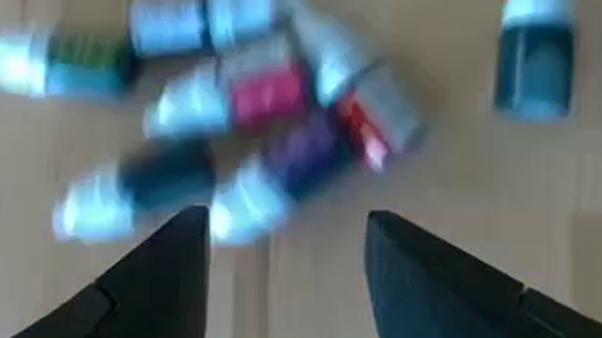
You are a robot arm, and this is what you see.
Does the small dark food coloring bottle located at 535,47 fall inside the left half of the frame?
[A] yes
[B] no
[B] no
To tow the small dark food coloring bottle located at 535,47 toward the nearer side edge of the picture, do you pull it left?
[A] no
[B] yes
[A] no
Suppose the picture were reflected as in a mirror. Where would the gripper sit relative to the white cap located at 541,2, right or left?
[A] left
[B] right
[B] right
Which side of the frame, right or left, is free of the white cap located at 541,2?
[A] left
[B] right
[A] left
